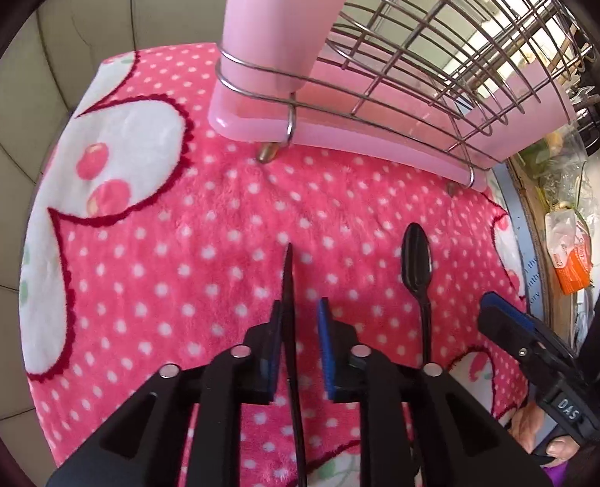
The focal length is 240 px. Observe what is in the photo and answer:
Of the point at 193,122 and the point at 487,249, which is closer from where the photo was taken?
the point at 193,122

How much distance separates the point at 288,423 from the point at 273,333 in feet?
0.226

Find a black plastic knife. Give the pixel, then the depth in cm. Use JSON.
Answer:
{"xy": [289, 299], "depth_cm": 12.7}

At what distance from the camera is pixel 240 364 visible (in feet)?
0.234

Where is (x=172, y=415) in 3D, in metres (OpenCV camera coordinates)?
(-0.038, 0.051, 0.049)

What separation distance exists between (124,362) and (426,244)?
0.215 m

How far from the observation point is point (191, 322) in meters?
0.110

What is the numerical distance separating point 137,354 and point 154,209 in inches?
3.30

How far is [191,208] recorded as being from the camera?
0.128m

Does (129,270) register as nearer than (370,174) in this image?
Yes

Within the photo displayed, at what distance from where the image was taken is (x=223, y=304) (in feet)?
0.391

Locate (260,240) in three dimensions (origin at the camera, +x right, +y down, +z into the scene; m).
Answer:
(-0.023, -0.002, 0.134)

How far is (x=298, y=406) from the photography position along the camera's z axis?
4.36 inches

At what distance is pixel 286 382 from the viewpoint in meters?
0.114

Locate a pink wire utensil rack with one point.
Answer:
[377,87]

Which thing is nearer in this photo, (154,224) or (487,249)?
(154,224)

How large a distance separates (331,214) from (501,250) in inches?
9.18

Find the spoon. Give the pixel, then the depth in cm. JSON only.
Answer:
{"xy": [416, 261], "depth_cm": 15.6}

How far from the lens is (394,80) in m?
0.100

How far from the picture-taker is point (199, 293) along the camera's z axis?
4.58 inches
